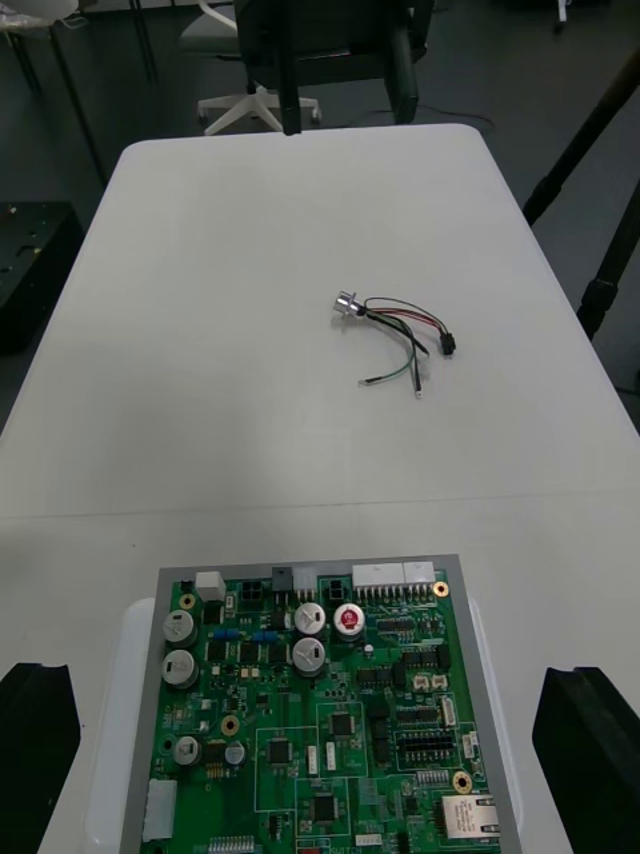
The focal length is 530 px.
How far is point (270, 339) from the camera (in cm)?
69.3
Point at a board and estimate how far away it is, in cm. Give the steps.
Pixel: (387, 737)
Edges: (158, 711), (472, 711)
Span in pixels = 472 − 158 = 314 px
True span ≈ 17.2 cm
Distance = focal length × true span ÷ span in pixels = 530 × 17.2 ÷ 314 = 29.0 cm
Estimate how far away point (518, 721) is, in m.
0.402
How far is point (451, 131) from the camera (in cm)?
107.0
